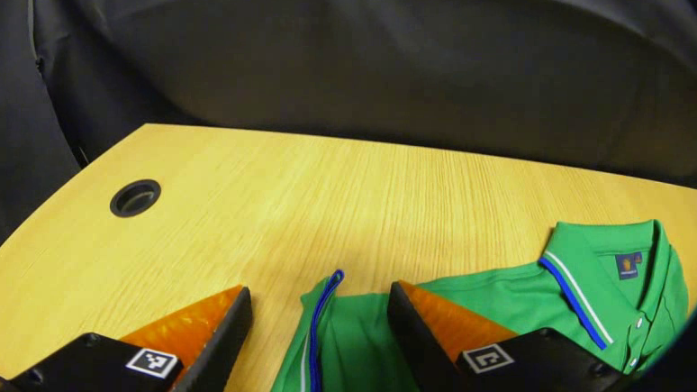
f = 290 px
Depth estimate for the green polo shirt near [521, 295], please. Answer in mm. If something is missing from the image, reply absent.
approximately 145 mm
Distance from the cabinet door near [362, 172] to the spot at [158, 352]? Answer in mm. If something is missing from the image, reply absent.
absent
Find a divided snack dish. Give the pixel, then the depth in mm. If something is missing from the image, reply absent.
absent
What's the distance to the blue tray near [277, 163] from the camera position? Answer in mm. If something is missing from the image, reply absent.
absent
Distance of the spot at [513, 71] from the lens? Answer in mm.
approximately 186 mm
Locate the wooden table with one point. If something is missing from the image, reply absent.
[287, 205]
